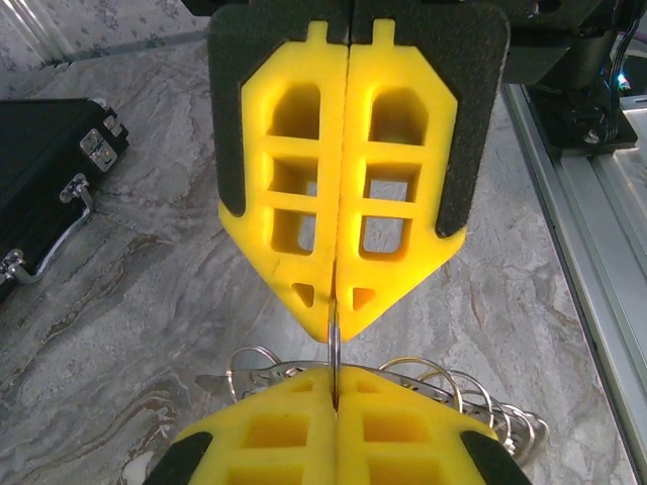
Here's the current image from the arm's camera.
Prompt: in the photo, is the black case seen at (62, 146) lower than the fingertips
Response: no

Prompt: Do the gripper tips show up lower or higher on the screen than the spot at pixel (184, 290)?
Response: lower

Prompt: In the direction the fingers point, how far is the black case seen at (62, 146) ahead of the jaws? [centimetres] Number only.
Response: 31.5

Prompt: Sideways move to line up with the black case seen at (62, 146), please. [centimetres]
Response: left 26.5

